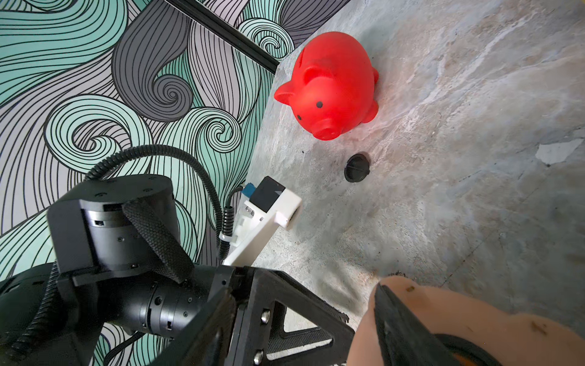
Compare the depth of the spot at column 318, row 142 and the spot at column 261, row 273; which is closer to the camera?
It's the spot at column 261, row 273.
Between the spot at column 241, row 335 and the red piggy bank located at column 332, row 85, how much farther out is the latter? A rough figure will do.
It's 94 millimetres deeper.
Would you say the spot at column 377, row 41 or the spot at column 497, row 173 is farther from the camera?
The spot at column 377, row 41, by depth.
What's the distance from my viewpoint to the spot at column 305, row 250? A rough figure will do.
Close to 293 millimetres.
